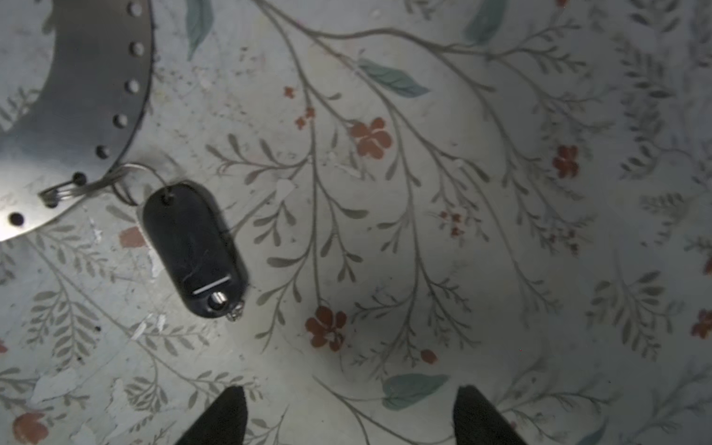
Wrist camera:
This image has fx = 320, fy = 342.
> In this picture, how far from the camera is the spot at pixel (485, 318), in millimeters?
Around 148 millimeters.
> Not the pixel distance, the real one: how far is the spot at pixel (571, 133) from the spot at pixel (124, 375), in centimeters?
Looks like 20.7 centimeters.
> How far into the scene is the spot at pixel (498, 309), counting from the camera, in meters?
Roughly 0.149 meters from the viewpoint.
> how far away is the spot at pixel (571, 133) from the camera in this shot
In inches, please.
5.6 inches, roughly.
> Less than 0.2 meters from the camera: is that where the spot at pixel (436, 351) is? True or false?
True
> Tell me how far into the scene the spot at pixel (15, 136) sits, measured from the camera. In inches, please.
Around 4.0 inches.
